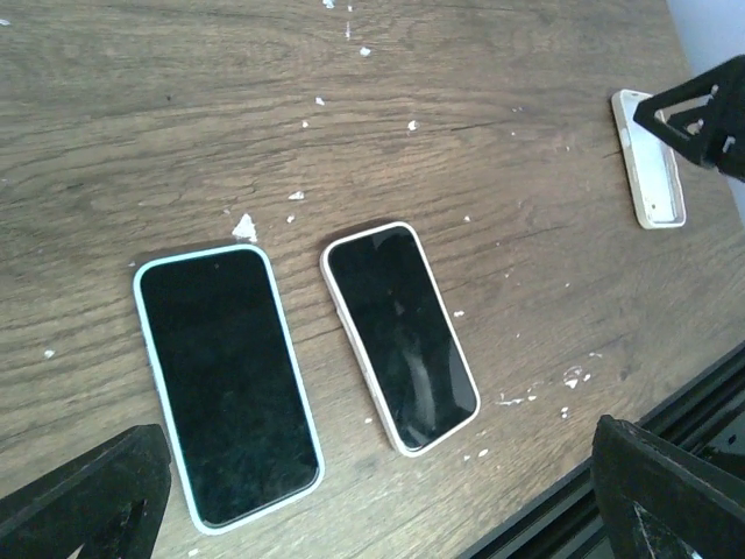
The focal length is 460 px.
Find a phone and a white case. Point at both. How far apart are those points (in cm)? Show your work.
Phone: at (228, 383), depth ≈ 25.5 cm
White case: at (161, 387), depth ≈ 23.9 cm
Offset in the image plane ≈ 3.1 cm
Depth offset = 25.5 − 23.9 = 1.6 cm
Straight-line distance = √(offset in the image plane² + depth offset²) = √(3.1² + 1.6²) = 3.5 cm
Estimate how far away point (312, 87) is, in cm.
32.4
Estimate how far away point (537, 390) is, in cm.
37.4
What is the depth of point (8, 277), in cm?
22.6
